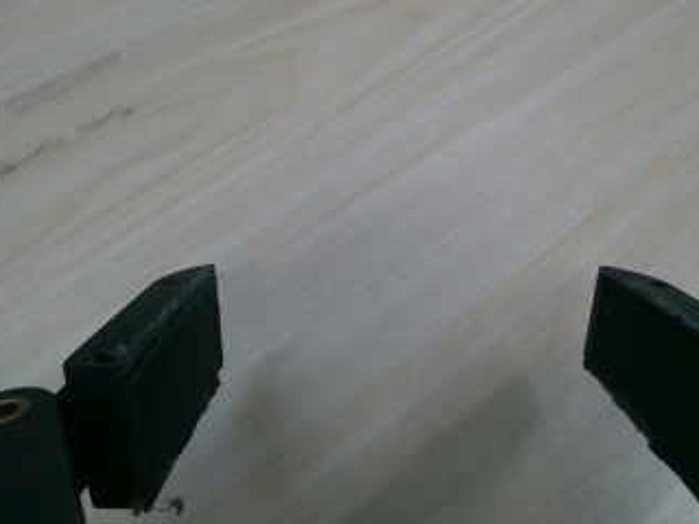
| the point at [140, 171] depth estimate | 14.6 centimeters |
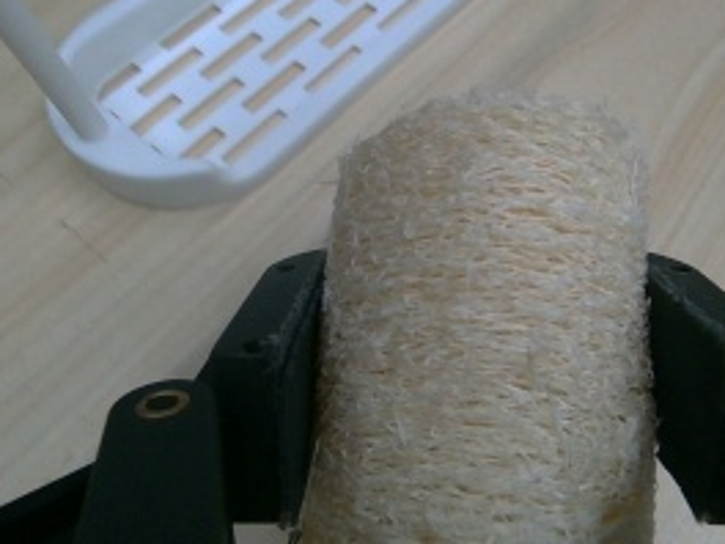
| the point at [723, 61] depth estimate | 17.3 centimeters |
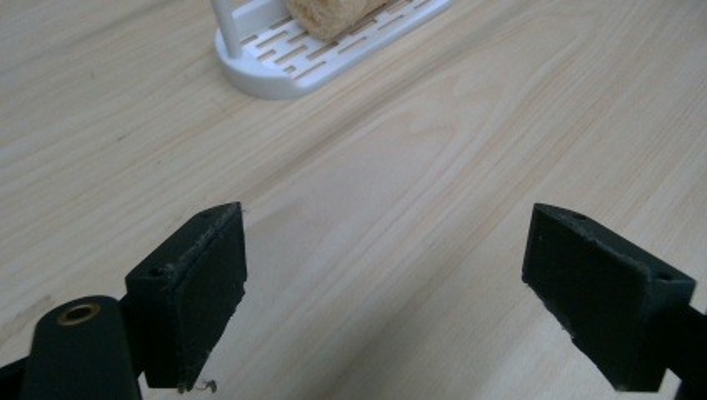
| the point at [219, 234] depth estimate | 8.1 centimeters |
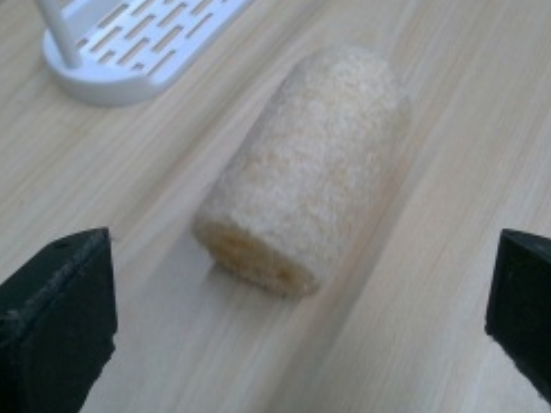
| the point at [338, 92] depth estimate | 15.9 centimeters |
